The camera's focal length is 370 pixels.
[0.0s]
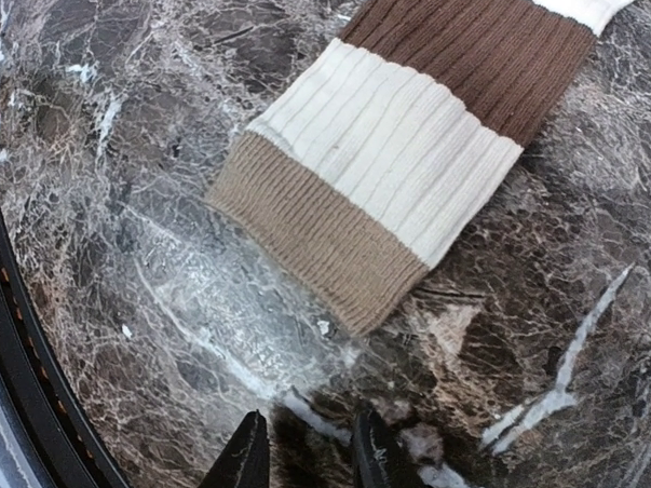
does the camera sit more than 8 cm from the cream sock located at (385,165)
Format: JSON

{"result": true}

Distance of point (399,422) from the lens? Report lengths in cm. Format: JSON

{"result_cm": 9.5}

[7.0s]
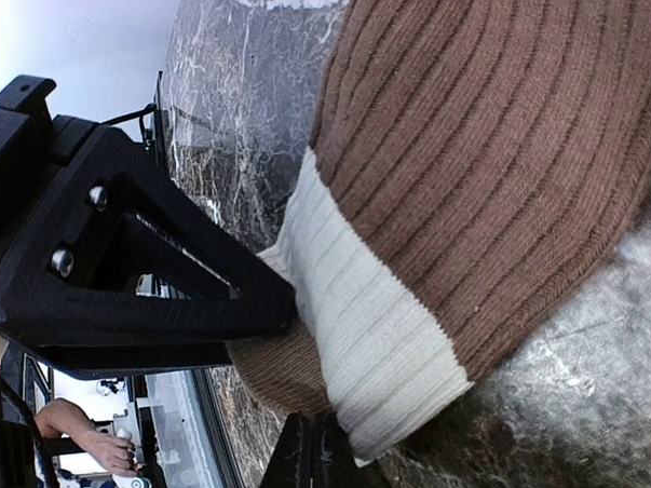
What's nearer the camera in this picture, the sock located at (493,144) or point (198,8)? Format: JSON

{"result": "sock located at (493,144)"}

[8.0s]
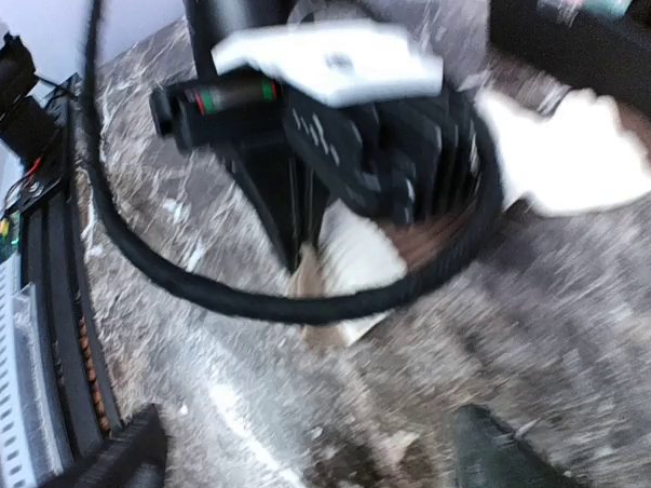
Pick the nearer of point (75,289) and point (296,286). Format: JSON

{"result": "point (296,286)"}

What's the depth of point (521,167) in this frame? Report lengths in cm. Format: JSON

{"result_cm": 19.5}

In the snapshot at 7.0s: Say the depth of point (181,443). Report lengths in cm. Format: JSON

{"result_cm": 31.2}

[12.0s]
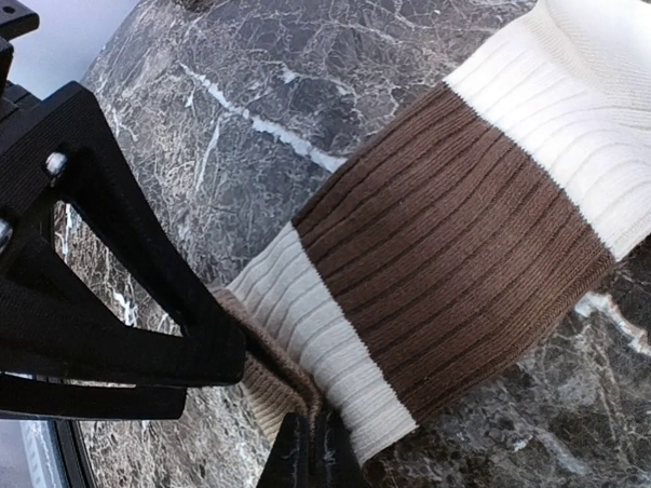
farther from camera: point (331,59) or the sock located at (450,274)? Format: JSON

{"result": "point (331,59)"}

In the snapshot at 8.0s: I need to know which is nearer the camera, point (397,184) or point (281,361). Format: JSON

{"result": "point (397,184)"}

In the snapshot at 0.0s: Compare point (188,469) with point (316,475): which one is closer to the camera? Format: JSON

{"result": "point (316,475)"}

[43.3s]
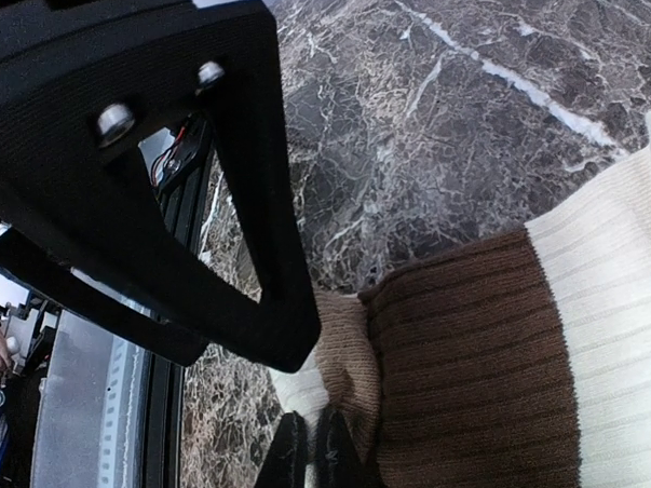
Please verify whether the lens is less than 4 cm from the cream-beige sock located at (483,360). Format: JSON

{"result": false}

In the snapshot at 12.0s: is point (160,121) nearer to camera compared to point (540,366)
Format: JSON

{"result": false}

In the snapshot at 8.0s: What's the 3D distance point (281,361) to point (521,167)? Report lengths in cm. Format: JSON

{"result_cm": 17.3}

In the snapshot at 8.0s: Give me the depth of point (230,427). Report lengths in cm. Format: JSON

{"result_cm": 16.1}

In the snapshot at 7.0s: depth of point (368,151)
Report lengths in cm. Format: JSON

{"result_cm": 7.5}

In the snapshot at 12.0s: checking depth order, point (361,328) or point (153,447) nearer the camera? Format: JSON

{"result": "point (361,328)"}

